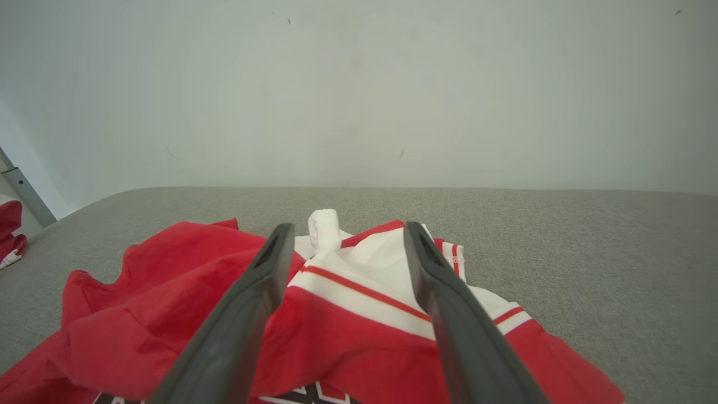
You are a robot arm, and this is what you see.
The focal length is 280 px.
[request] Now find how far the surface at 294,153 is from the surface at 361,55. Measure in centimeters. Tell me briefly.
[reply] A string stretched from the surface at 361,55 to the surface at 294,153 would measure 22.7 centimeters.
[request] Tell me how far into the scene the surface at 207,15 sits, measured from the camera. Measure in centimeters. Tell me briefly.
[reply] The distance between the lens and the surface at 207,15 is 47.1 centimeters.
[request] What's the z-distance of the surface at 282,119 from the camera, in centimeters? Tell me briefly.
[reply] From the viewpoint of this photo, the surface at 282,119 is 52.9 centimeters away.
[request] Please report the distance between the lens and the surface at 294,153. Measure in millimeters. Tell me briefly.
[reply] Measured from the camera, the surface at 294,153 is 560 millimeters away.
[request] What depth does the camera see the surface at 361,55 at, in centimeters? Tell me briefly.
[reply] Seen from the camera, the surface at 361,55 lies at a depth of 44.0 centimeters.
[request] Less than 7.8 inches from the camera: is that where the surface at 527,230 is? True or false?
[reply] false
